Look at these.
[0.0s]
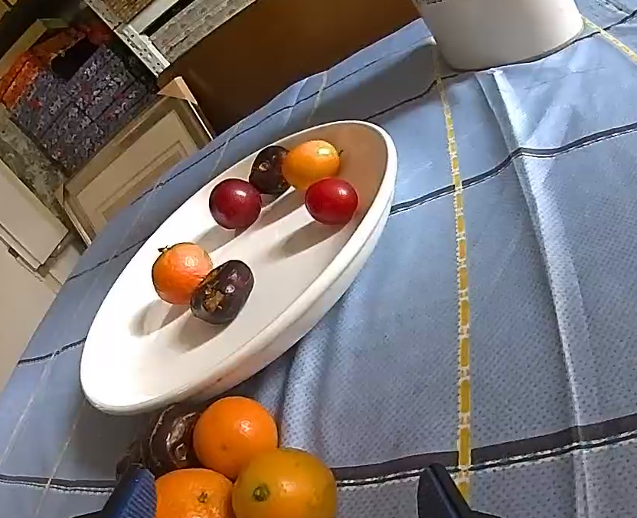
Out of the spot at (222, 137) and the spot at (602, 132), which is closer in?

The spot at (602, 132).

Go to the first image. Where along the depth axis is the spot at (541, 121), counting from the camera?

It's roughly 261 mm from the lens.

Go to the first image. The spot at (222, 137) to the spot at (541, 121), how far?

Best guess: 519 mm.

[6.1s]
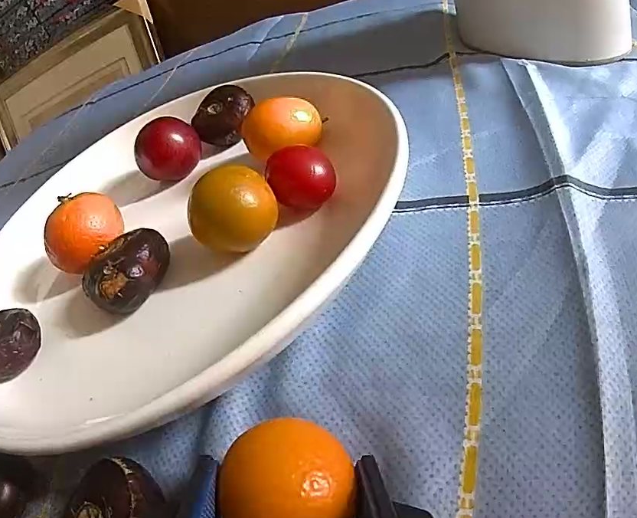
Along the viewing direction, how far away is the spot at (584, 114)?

It's roughly 222 mm from the lens.

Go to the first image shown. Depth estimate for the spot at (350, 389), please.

I'd estimate 197 mm.

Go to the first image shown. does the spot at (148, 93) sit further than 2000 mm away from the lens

nope

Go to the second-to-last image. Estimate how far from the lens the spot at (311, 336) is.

I'd say 236 mm.

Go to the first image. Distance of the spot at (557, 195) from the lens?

Around 209 mm.

